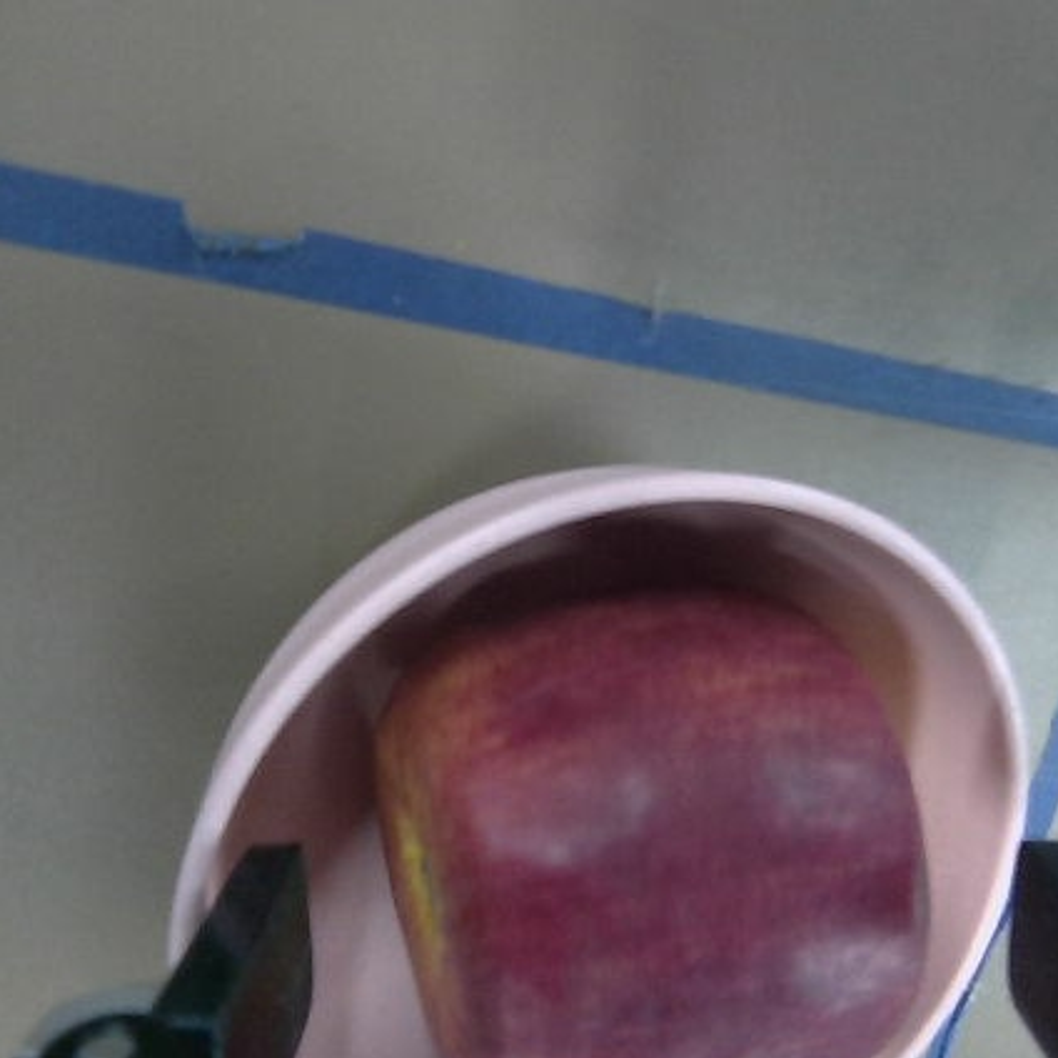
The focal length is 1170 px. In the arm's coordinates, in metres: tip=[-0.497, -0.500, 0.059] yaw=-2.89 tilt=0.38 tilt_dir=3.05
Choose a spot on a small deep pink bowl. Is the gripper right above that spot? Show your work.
Small deep pink bowl: pixel (976, 774)
Going straight down, the gripper lands at: (655, 877)
Offset right in the image: about 0.050 m
Offset up in the image: about 0.007 m
Image right, in the arm's axes = (cos(yaw), sin(yaw)) = (cos(-2.89), sin(-2.89)) = (-0.969, -0.249)
Image up, in the arm's axes = (-sin(yaw), cos(yaw)) = (0.249, -0.969)
Move = offset right * image right + offset up * image up = 0.050 * (-0.969, -0.249) + 0.007 * (0.249, -0.969) = (-0.047, -0.019) m
New position = tip + move = (-0.497, -0.500) + (-0.047, -0.019) = (-0.544, -0.519) m
Distance to move = sqrt((-0.047)^2 + (-0.019)^2) = 0.051 m
Lined up (within 0.02 m)? 0.051 >= 0.02, so no
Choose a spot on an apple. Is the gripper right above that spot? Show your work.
Apple: pixel (655, 837)
Going straight down, the gripper lands at: (655, 877)
Offset right in the image: about -0.006 m
Offset up in the image: about 0.016 m
Image right, in the arm's axes = (cos(yaw), sin(yaw)) = (cos(-2.89), sin(-2.89)) = (-0.969, -0.249)
Image up, in the arm's axes = (-sin(yaw), cos(yaw)) = (0.249, -0.969)
Move = offset right * image right + offset up * image up = -0.006 * (-0.969, -0.249) + 0.016 * (0.249, -0.969) = (0.010, -0.014) m
New position = tip + move = (-0.497, -0.500) + (0.010, -0.014) = (-0.487, -0.514) m
Distance to move = sqrt(0.010^2 + (-0.014)^2) = 0.017 m
Lined up (within 0.02 m)? 0.017 < 0.02, so yes
